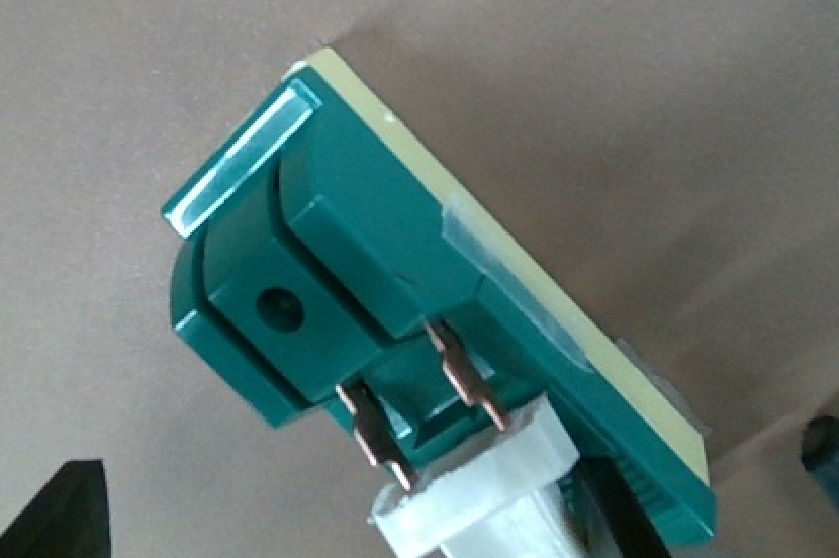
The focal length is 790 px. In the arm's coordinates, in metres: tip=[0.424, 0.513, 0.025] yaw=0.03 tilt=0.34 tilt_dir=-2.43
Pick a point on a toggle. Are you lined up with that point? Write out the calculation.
Toggle: at (494, 522)
Spot straight below the gripper: (373, 400)
Error right in the image ≈ 0.034 m
Error up in the image ≈ 0.009 m, ignoring height (the point only appears below the landing spot because of the viewpoint)
Image right, in the arm's axes = (cos(yaw), sin(yaw)) = (cos(0.03), sin(0.03)) = (1.000, 0.030)
Image up, in the arm's axes = (-sin(yaw), cos(yaw)) = (-0.030, 1.000)
Move = error right × image right + error up × image up = 0.034 × (1.000, 0.030) + 0.009 × (-0.030, 1.000) = (0.034, 0.010) m
New position = tip + move = (0.424, 0.513) + (0.034, 0.010) = (0.458, 0.523) m
Length of the move = √(0.034² + 0.010²) = 0.035 m
Lined up (within 0.02 m)? 0.035 ≥ 0.02, so no
